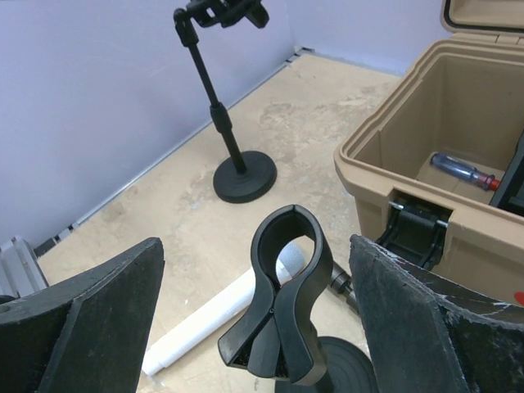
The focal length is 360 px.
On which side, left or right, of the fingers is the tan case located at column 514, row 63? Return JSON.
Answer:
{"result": "right"}
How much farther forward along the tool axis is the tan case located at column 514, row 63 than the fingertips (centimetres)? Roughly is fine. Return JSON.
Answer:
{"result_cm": 28}
